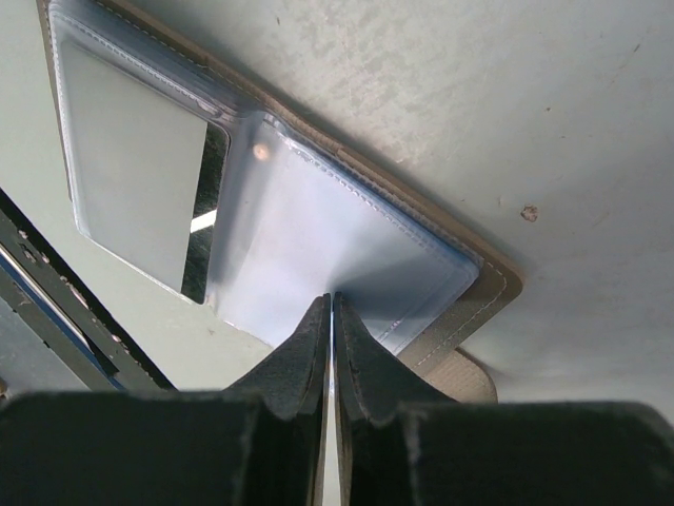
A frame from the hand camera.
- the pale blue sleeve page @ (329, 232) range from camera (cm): 13.1
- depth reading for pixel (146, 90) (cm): 12.0
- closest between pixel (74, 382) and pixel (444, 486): pixel (444, 486)
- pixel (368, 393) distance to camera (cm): 7.4
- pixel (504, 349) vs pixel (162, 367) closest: pixel (504, 349)
